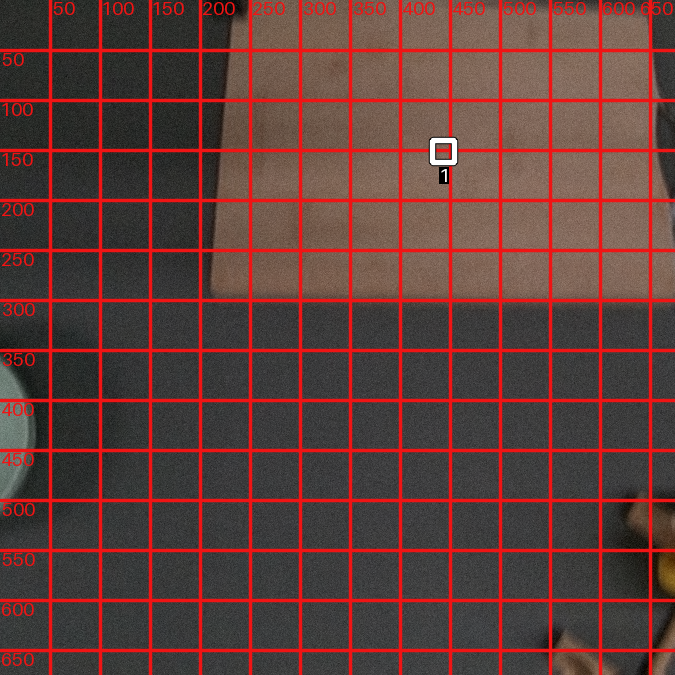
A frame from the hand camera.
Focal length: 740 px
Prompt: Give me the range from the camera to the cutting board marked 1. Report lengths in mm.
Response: 546

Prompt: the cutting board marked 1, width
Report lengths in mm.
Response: 325

